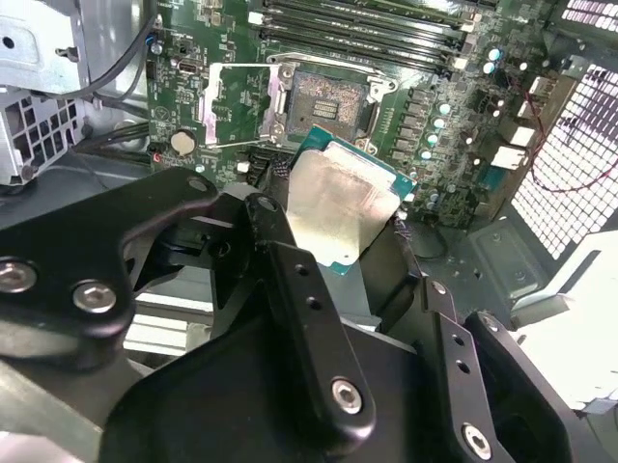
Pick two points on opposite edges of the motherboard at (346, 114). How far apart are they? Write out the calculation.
True size ≈ 30.3 cm
Edges: (150, 114), (531, 114)
Apparent size = 531 − 150 = 381 px
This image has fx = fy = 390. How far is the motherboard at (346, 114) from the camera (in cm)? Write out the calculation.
Distance from the camera = focal length × true size ÷ apparent size = 390 × 30.3 ÷ 381 = 31.0 cm
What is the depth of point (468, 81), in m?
0.294
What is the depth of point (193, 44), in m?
0.284
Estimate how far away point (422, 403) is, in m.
0.077
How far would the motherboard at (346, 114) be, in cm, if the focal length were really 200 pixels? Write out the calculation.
Distance from the camera = focal length × true size ÷ apparent size = 200 × 30.3 ÷ 381 = 15.9 cm
